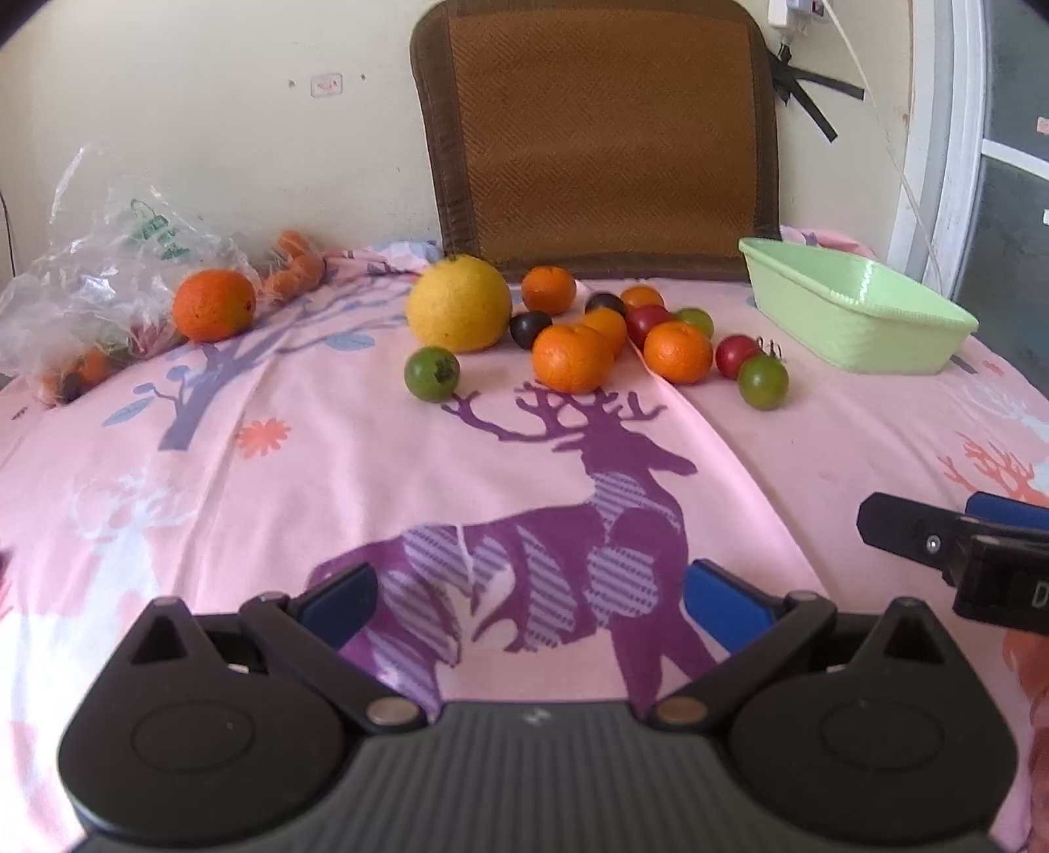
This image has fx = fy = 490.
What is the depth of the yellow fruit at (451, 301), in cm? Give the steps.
Physical span ~ 6.1 cm
Endpoints: (410, 292), (510, 315)
Span in pixels = sqrt((510 - 410)**2 + (315 - 292)**2) = 103 px
Distance = focal length * physical span / span in pixels = 490 * 6.1 / 103 = 29.0 cm
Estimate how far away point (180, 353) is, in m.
0.315
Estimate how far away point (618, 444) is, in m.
0.218
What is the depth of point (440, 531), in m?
0.176
